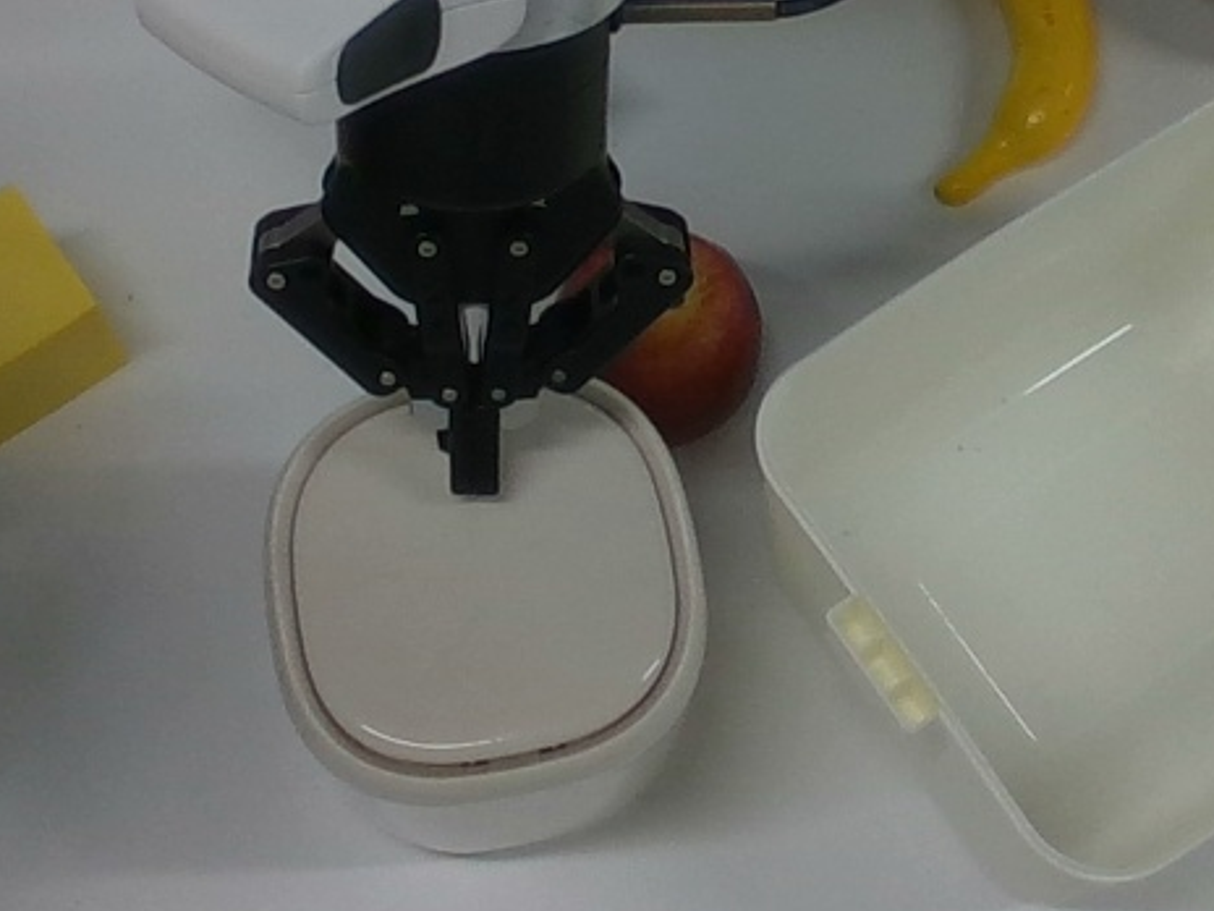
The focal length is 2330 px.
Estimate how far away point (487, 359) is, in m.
0.68
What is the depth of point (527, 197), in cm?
61.5
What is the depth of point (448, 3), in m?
0.55
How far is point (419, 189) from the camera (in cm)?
61.1
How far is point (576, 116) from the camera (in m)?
0.61
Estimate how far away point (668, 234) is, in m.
0.67
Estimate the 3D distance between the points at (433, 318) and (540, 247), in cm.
3.9
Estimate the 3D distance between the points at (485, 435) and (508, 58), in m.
0.15
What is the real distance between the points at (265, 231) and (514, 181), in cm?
9.4
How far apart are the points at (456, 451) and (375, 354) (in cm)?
4.5
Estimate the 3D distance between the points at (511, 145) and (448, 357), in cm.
9.7
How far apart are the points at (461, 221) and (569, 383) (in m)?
0.07
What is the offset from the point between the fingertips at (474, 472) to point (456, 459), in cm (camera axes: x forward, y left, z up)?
-1.9, 0.4, 0.6
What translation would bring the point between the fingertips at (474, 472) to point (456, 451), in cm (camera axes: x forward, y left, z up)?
-2.1, 0.4, 0.9
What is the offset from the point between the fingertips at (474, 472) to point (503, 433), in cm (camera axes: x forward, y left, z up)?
-1.9, -1.0, 1.4
